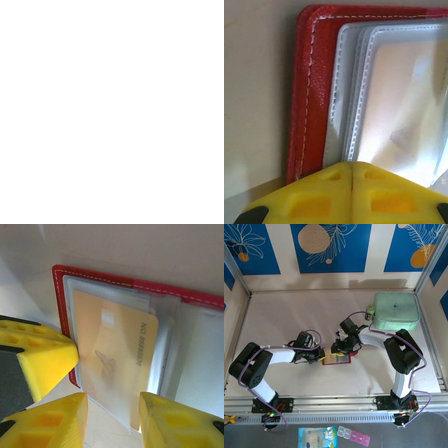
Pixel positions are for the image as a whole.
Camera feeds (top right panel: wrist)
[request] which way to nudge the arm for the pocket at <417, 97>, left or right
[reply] Right
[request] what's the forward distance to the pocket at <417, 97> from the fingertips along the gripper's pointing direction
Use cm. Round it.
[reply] 3 cm
